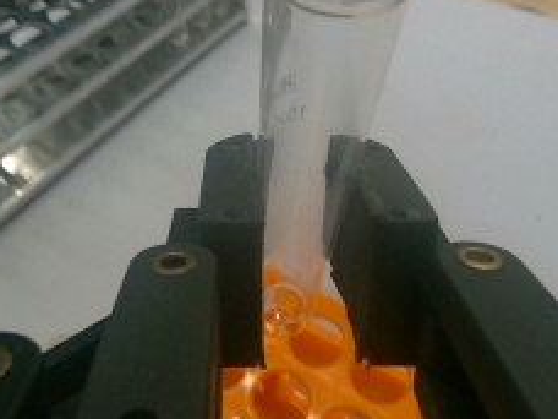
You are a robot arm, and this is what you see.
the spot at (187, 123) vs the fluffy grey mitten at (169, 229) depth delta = not in this picture
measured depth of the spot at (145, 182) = 283 mm
